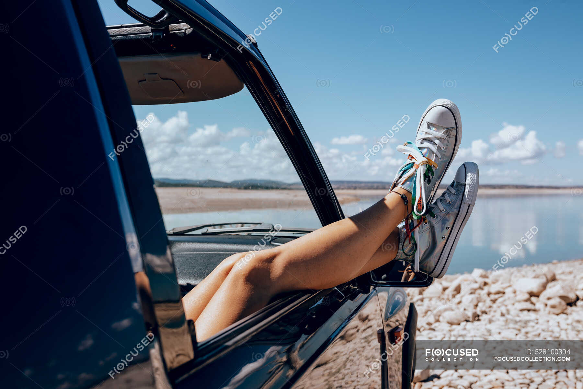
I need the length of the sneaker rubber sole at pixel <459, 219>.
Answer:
0.24 metres.
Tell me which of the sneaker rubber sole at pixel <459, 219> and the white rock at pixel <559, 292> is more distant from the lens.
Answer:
The white rock.
